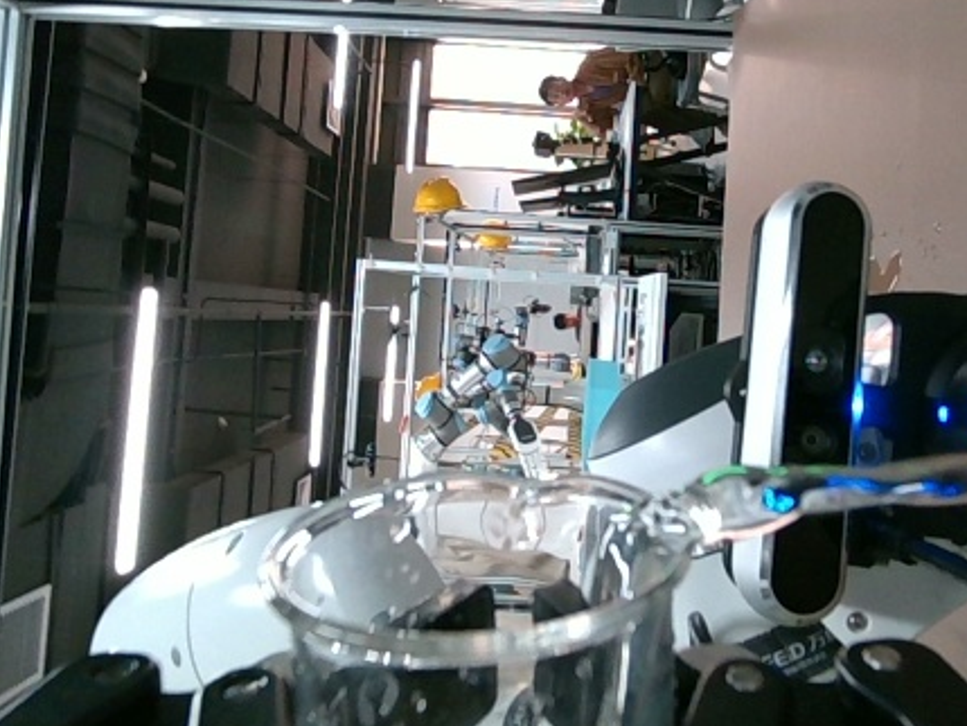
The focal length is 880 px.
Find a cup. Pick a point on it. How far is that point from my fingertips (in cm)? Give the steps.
Where the fingertips would meet: pixel (520, 594), depth ≈ 16.4 cm
Cup: pixel (551, 711), depth ≈ 10.2 cm
Ahead = object depth − fingertip depth = 10.2 − 16.4 = -6.2 cm
Right of the fingertips ≈ 0.8 cm
Down from the fingertips ≈ -0.8 cm
Total distance = √(ahead² + right² + down²) = √((-6.2)² + 0.8² + (-0.8)²) = 6.3 cm
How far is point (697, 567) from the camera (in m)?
0.275
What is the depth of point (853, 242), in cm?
22.0
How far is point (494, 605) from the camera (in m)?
0.132
